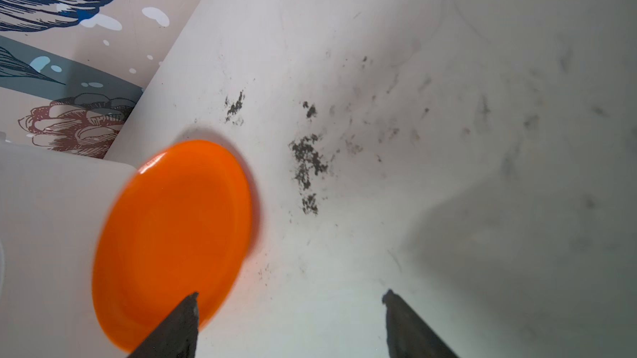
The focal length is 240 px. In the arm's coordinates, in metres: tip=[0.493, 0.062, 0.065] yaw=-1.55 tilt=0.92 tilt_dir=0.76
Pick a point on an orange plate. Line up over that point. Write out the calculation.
Orange plate: at (173, 244)
Where the gripper would land: (348, 280)
Gap right in the image: about -0.161 m
Gap up in the image: about 0.007 m
Image right, in the arm's axes = (cos(yaw), sin(yaw)) = (cos(-1.55), sin(-1.55)) = (0.021, -1.000)
Image up, in the arm's axes = (-sin(yaw), cos(yaw)) = (1.000, 0.021)
Move = gap right * image right + gap up * image up = -0.161 * (0.021, -1.000) + 0.007 * (1.000, 0.021) = (0.004, 0.161) m
New position = tip + move = (0.493, 0.062) + (0.004, 0.161) = (0.497, 0.223) m
Distance to move = sqrt(0.004^2 + 0.161^2) = 0.161 m
Already lined up (within 0.02 m)? 0.161 >= 0.02, so no
